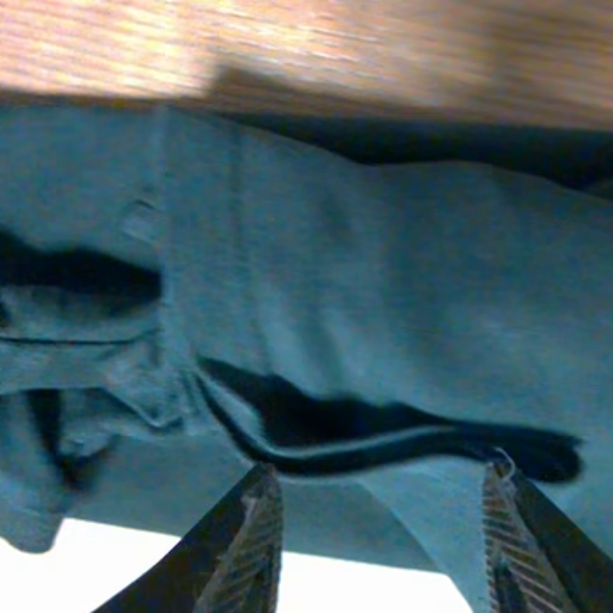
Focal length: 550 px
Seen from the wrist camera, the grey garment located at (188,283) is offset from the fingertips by 0.050 metres to the left.
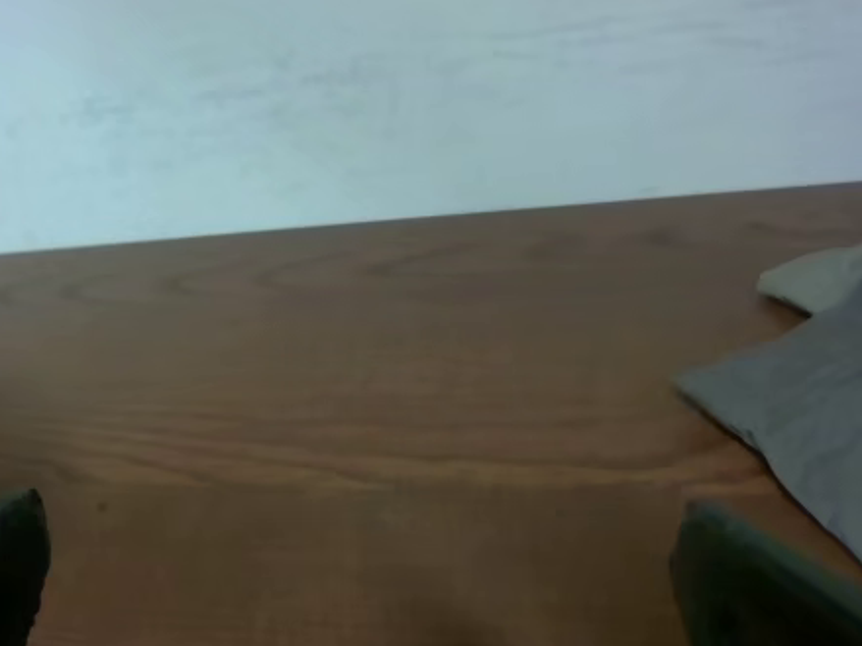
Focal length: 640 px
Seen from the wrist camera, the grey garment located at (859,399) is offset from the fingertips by 0.245 metres to the right.
